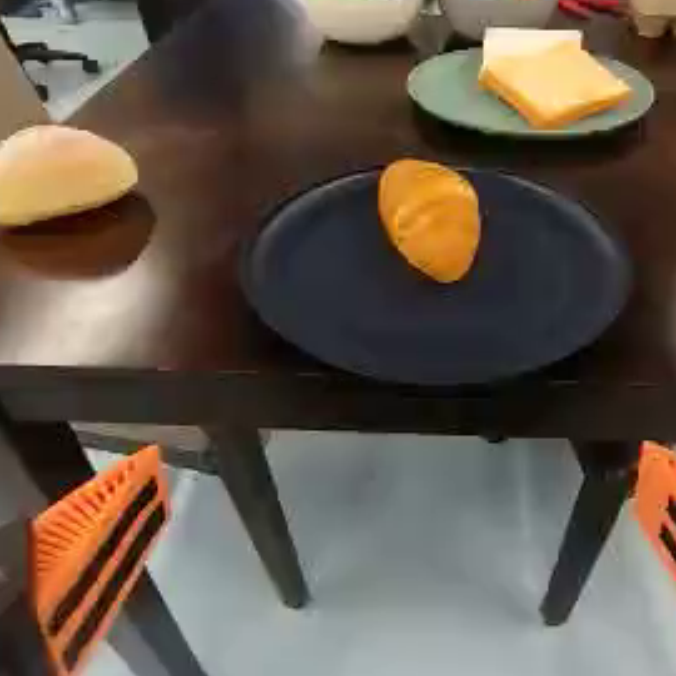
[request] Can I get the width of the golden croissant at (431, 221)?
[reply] 6.5 cm
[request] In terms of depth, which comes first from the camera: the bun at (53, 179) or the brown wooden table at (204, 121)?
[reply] the bun
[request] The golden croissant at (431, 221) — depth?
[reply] 38.5 cm
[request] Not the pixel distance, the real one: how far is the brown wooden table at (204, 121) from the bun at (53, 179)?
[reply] 20.9 cm
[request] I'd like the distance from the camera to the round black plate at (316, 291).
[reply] 38.5 cm
